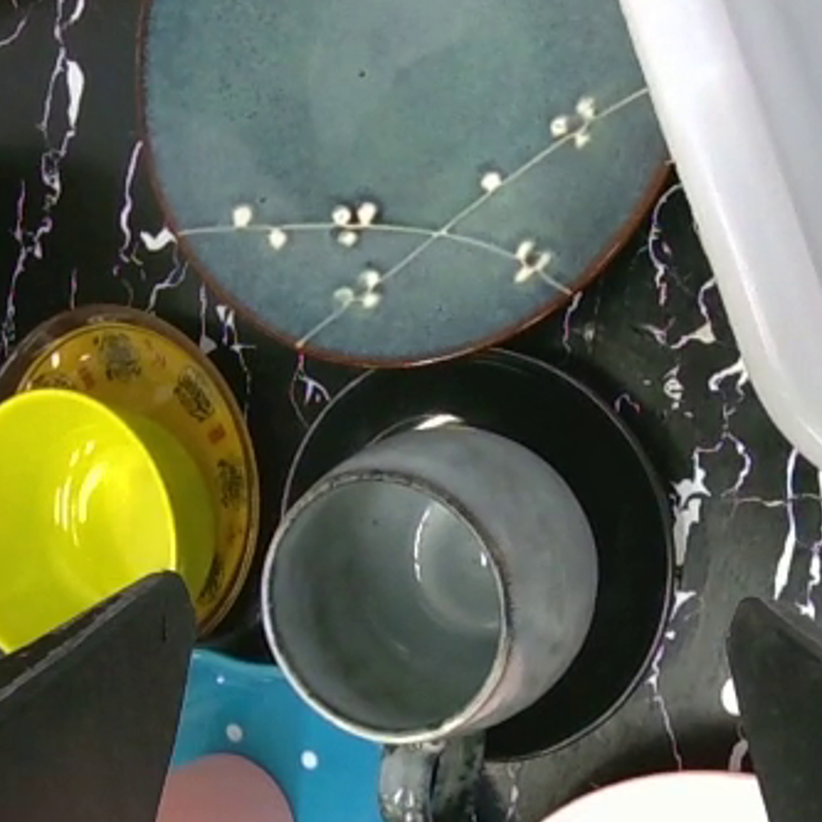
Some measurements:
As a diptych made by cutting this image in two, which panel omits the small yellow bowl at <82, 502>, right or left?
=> right
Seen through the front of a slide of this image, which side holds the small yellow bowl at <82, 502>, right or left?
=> left
